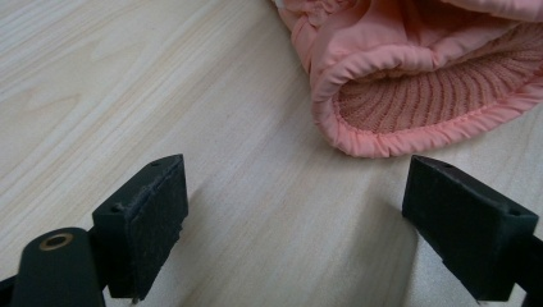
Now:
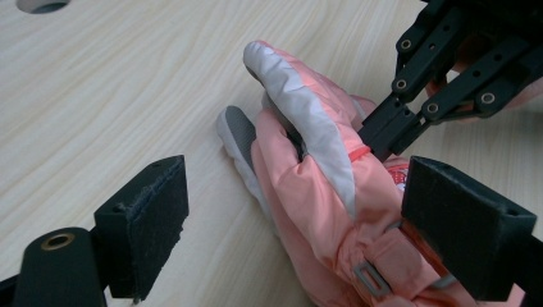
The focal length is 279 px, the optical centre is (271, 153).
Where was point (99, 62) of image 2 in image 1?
out of view
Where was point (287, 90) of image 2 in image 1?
out of view
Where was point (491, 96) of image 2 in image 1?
moved
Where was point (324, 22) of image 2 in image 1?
out of view
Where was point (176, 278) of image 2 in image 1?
[145, 32]
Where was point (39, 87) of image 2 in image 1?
out of view
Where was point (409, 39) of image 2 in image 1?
moved
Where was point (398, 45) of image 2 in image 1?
moved
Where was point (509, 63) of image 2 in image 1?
out of view
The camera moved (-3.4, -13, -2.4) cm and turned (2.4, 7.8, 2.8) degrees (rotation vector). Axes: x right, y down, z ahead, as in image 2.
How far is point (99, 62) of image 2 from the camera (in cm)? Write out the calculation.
In image 1: out of view, so can't triangulate
Depth by eye: about 24.8 cm
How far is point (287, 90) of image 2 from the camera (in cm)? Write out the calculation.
In image 1: out of view, so can't triangulate
Depth by eye: about 14.1 cm
